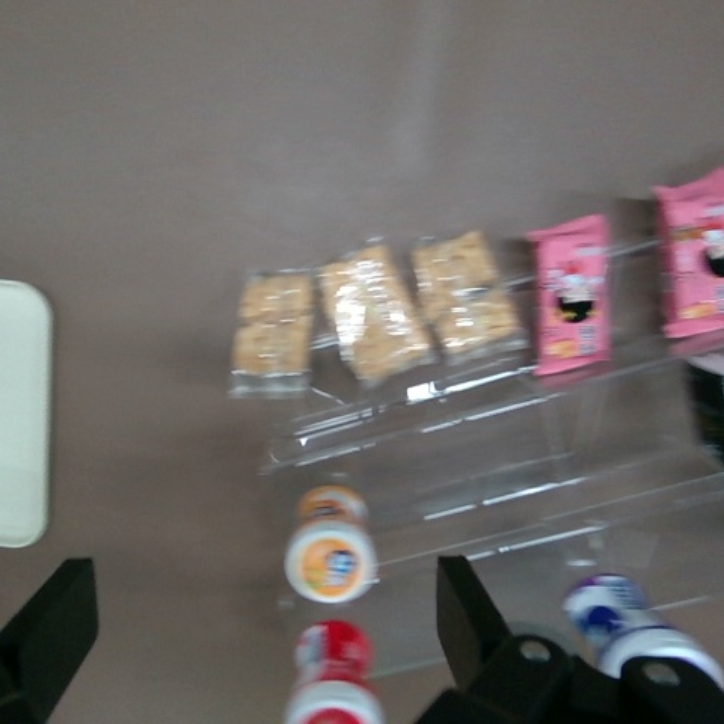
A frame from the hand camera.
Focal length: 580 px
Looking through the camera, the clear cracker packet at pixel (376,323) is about 49.3 cm away.
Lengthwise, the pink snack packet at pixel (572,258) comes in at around 11.8 cm.
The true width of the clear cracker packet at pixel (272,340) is 6.4 cm.
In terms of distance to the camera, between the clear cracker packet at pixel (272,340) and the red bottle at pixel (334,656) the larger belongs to the clear cracker packet.
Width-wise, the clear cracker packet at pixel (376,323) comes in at 6.8 cm.
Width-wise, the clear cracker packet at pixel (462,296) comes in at 6.9 cm.
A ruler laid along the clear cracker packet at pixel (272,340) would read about 11.0 cm.
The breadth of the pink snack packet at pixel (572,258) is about 5.3 cm.
